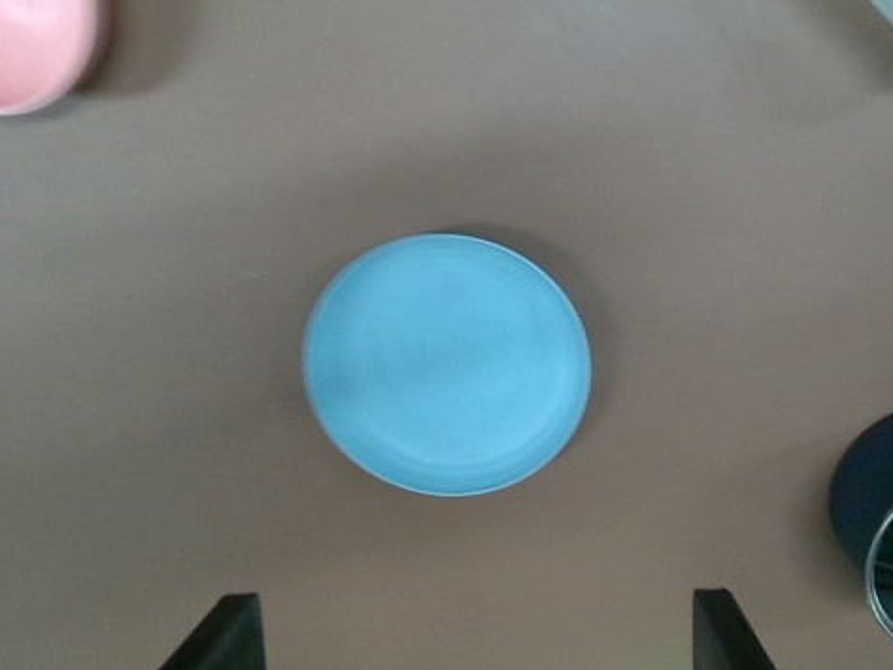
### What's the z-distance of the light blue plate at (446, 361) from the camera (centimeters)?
53.2 centimeters.

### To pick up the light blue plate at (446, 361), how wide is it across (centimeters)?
20.6 centimeters.

